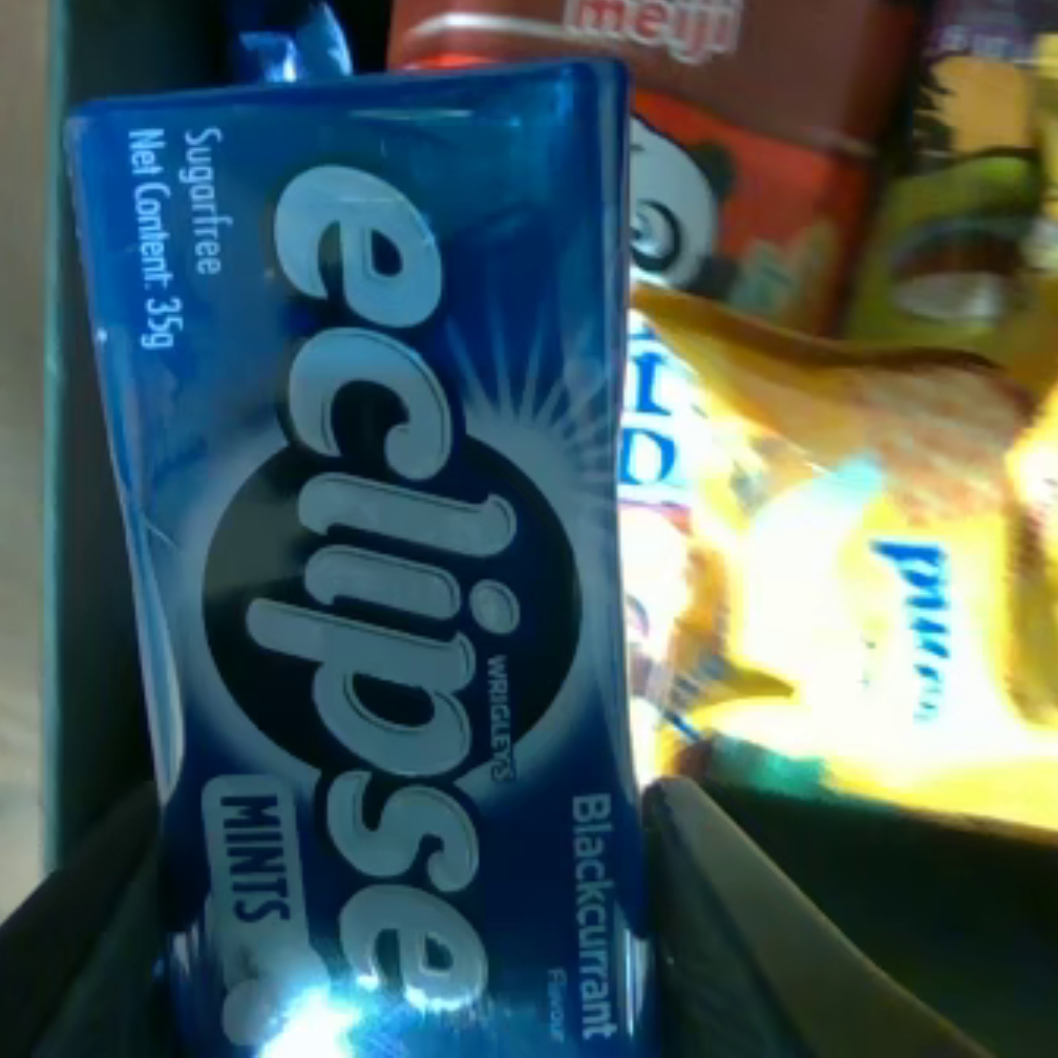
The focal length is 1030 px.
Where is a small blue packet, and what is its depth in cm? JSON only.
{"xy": [357, 234], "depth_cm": 6.9}
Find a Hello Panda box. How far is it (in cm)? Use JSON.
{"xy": [769, 51], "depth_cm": 14.2}
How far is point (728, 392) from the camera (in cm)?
14.8
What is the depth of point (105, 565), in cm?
15.7
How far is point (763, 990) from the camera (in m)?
0.062
